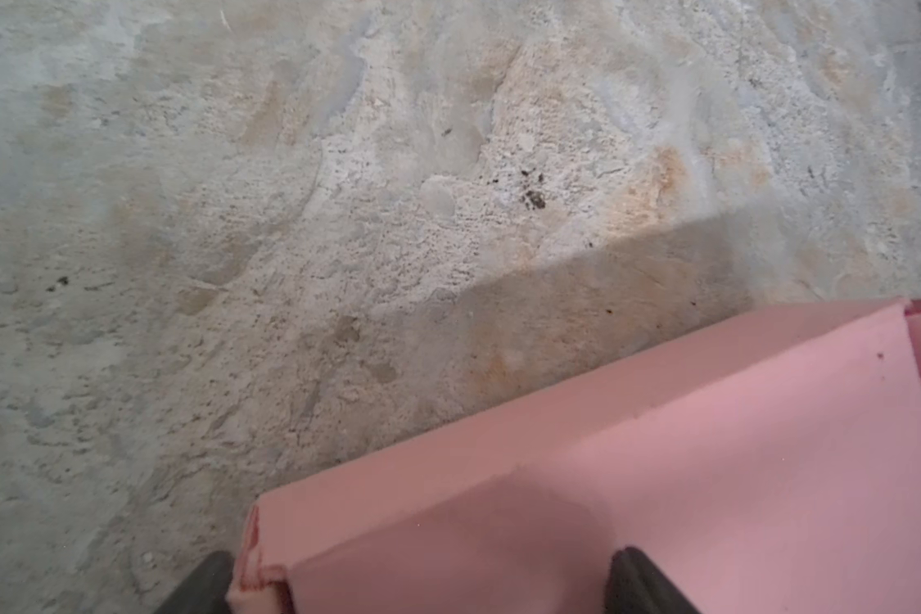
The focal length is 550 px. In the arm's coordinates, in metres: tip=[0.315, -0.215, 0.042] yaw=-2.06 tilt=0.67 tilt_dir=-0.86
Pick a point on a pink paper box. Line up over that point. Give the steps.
Pink paper box: at (769, 451)
Going straight down, the gripper lands at: (418, 581)
Gap right in the image ≈ 0.070 m
Gap up in the image ≈ 0.017 m
Image right, in the arm's axes = (cos(yaw), sin(yaw)) = (cos(-2.06), sin(-2.06)) = (-0.470, -0.883)
Image up, in the arm's axes = (-sin(yaw), cos(yaw)) = (0.883, -0.470)
Move = gap right × image right + gap up × image up = 0.070 × (-0.470, -0.883) + 0.017 × (0.883, -0.470) = (-0.018, -0.070) m
Target = tip + move = (0.315, -0.215) + (-0.018, -0.070) = (0.297, -0.285) m
Distance to move = √((-0.018)² + (-0.070)²) = 0.072 m
Lined up before moving (within 0.02 m)? 0.072 ≥ 0.02, so no
